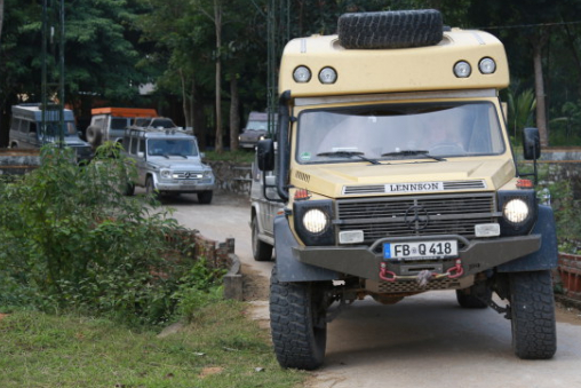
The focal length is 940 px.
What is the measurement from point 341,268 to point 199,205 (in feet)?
63.2

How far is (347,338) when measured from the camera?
9473mm

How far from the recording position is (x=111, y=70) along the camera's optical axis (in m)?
44.5

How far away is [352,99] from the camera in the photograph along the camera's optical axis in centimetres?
848

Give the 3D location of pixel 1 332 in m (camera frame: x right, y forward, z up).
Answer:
(-2.72, 8.98, -1.30)

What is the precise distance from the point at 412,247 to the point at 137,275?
5423 mm

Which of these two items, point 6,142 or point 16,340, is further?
point 6,142

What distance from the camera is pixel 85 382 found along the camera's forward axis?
7268mm

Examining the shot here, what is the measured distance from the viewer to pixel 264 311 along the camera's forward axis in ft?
35.5

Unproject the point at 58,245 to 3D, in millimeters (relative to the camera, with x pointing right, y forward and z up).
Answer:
(-2806, 11493, -623)

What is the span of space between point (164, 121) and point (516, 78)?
48.1 ft

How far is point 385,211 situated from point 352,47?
1.96 meters

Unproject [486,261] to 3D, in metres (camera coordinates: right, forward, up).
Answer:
(1.54, 7.36, -0.53)

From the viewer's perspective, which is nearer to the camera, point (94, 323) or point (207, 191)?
point (94, 323)

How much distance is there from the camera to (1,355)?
8067 millimetres

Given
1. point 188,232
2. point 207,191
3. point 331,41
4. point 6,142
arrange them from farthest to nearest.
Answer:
point 6,142, point 207,191, point 188,232, point 331,41

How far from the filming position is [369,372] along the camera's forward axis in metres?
7.72

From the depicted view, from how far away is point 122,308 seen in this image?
10925 mm

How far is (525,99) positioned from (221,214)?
8.85 m

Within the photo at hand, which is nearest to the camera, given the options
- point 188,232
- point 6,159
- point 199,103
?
point 188,232

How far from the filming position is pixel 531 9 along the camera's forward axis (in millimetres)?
30959

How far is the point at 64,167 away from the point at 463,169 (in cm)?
565

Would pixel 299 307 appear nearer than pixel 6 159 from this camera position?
Yes
